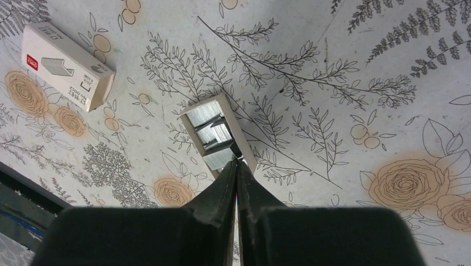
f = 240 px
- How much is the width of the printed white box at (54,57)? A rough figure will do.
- 3 cm.
